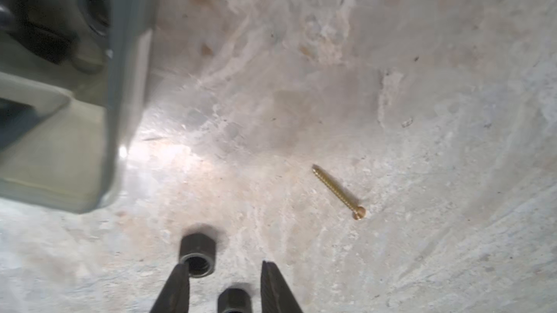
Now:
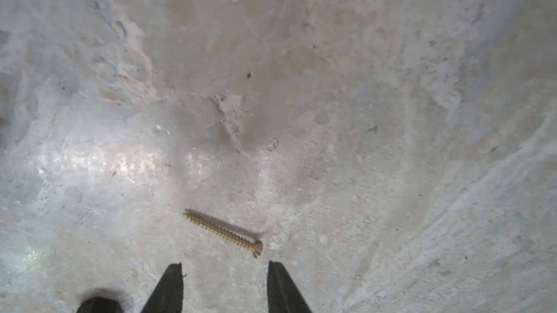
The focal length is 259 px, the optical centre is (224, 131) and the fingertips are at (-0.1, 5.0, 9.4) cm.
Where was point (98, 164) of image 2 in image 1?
[265, 108]
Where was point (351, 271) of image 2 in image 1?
[417, 251]
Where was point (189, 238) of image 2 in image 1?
[303, 192]
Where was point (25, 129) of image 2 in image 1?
[223, 63]
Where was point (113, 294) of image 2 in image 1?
[215, 233]
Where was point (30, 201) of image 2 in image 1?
[192, 129]
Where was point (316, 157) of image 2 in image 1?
[435, 140]
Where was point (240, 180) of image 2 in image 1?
[368, 148]
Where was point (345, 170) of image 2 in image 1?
[452, 157]
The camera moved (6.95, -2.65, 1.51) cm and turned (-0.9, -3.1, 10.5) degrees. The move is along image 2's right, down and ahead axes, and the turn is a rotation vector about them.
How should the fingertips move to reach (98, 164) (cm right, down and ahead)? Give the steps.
Same point in image 1: (265, 108)
Lens distortion: small
Without the rotation = (265, 108) rotated by (0.9, 3.1, -10.5) degrees = (274, 95)
Shift in x = 274 - 98 = 176 px
Pixels from centre = 274 - 224 = 50 px
Depth = (focal length · move right - pixels from centre · move ahead) / shift = (259 · 6.95 - 50 · 1.51) / 176 = (1800.05 - 75.5) / 176 = 1724.55 / 176 = 9.8 cm
Right of the camera = (x - centre x) · depth / focal length = (98 - 224) · 9.8 / 259 = -4.8 cm
Down from the camera = (y - centre y) · depth / focal length = (164 - 131) · 9.8 / 259 = 1.2 cm
Offset = (right, down, depth) - fingertips = (-4.8, 1.2, 9.8) - (-0.1, 5.0, 9.4) = (-4.7, -3.8, 0.4) cm
Would the fingertips close on that exact spot? no
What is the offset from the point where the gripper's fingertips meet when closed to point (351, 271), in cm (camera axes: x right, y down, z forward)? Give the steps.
Same point in image 1: (417, 251)
Lens distortion: small
Without the rotation = (417, 251) rotated by (0.9, 3.1, -10.5) degrees = (458, 212)
Shift in x = 458 - 351 = 107 px
Pixels from centre = 458 - 224 = 234 px
Depth = (focal length · move right - pixels from centre · move ahead) / shift = (259 · 6.95 - 234 · 1.51) / 107 = (1800.05 - 353.34) / 107 = 1446.71 / 107 = 13.5 cm
Right of the camera ≈ 6.7 cm
Down from the camera ≈ 6.8 cm
Offset = (right, down, depth) - fingertips = (6.7, 6.8, 13.5) - (-0.1, 5.0, 9.4) = (6.8, 1.8, 4.1) cm
Would the fingertips close on that exact spot? no
